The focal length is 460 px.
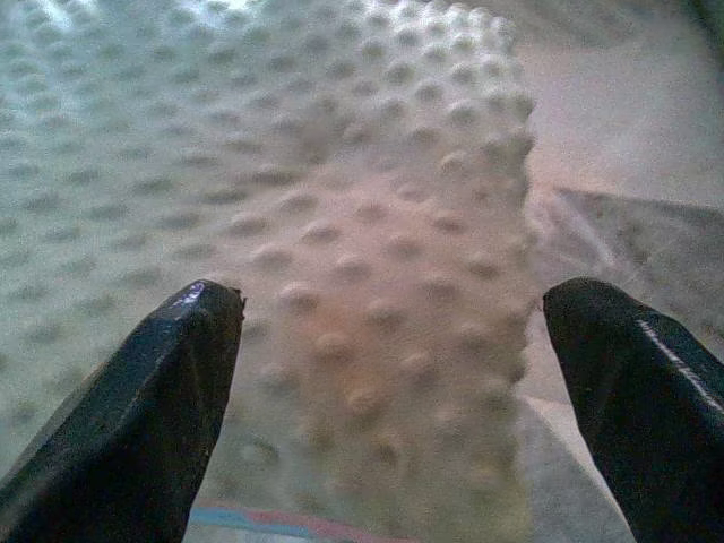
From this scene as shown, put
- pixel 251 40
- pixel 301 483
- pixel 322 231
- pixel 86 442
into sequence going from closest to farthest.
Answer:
pixel 86 442, pixel 301 483, pixel 322 231, pixel 251 40

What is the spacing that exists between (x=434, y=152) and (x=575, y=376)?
0.305ft

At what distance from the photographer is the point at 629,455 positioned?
7.4 centimetres

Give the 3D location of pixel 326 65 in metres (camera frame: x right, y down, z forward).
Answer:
(-0.015, -0.080, 0.184)

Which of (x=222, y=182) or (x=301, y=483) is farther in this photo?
(x=222, y=182)

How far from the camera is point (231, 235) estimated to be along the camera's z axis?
139 mm

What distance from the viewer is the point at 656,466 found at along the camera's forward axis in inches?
2.67

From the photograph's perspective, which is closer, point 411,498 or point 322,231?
point 411,498

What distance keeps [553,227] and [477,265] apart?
0.58m

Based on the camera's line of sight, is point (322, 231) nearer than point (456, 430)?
No

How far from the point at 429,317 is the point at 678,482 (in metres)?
0.07

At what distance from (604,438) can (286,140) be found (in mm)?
132

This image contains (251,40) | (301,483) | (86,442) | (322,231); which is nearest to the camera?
(86,442)

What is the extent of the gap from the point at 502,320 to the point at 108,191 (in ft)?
0.43

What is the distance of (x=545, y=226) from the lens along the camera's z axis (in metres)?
0.67

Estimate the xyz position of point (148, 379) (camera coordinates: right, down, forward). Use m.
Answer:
(-0.029, 0.016, 0.063)

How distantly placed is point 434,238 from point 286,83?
91mm

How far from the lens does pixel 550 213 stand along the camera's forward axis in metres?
0.68

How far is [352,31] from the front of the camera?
19.6 centimetres

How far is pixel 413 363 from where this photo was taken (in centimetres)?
11.8

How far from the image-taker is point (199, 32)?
199 mm

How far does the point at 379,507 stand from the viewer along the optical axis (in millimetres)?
109

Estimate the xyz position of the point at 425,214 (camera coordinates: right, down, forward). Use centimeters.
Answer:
(1.9, -1.6, 14.4)
